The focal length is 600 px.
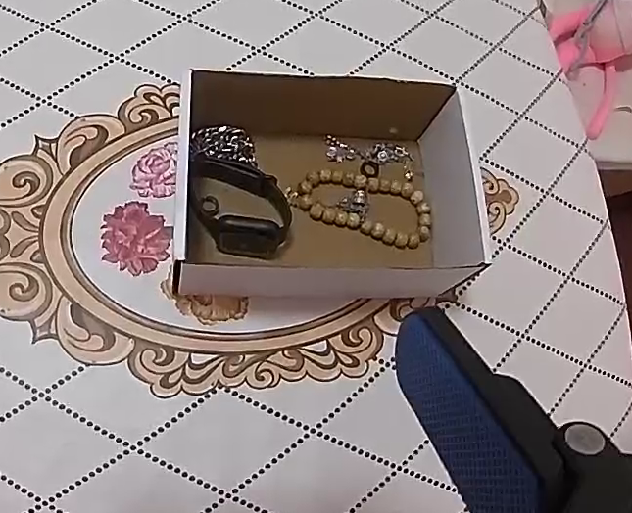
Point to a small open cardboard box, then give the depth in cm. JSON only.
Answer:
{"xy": [327, 279], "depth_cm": 33.7}

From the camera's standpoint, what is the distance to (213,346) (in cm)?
35.9

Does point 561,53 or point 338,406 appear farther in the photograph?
point 561,53

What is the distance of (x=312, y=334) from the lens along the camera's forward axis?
0.376 meters

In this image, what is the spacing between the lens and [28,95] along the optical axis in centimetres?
37.4

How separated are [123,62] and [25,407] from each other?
0.819ft

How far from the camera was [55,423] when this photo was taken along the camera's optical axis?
0.322 metres

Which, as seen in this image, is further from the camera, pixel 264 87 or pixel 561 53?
pixel 561 53

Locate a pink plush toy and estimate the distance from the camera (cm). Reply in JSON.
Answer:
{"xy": [631, 29], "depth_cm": 80.3}

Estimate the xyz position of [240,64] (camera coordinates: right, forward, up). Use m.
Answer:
(-0.053, 0.421, 0.140)

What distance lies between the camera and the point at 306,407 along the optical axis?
0.362 metres

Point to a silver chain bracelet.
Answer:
(224,144)

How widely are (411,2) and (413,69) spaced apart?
7.0cm

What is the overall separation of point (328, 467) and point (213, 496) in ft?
0.231

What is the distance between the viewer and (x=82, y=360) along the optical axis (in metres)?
0.337

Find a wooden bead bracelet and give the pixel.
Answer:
(362, 208)

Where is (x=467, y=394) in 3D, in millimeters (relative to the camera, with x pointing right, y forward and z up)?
(26, 98, -23)

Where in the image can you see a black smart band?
(239, 220)

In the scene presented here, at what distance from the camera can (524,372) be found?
40.4cm

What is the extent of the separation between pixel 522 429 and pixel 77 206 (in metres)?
0.336

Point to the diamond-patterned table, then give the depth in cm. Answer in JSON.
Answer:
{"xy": [102, 499], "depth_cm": 31.7}

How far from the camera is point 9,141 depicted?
0.361 m

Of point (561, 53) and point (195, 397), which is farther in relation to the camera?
point (561, 53)
